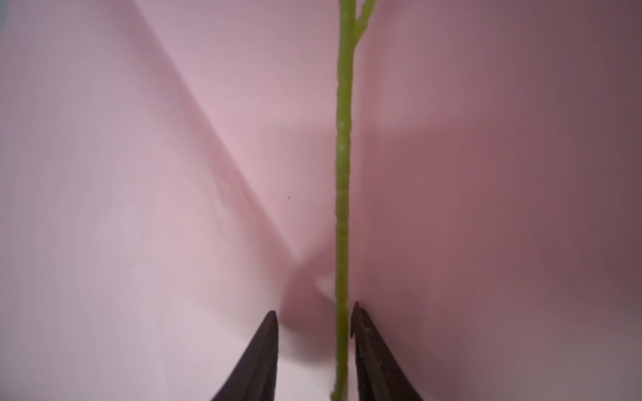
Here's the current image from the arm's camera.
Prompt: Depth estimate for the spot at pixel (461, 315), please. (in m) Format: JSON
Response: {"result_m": 0.091}

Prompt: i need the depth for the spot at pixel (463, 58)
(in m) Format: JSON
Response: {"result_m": 0.087}

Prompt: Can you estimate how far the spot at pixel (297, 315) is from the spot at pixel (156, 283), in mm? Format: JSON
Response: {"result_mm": 81}

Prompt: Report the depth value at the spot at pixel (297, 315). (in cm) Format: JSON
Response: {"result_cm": 10.8}

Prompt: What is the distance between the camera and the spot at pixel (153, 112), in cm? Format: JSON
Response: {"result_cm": 12.0}

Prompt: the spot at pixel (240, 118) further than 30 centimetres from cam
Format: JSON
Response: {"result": false}

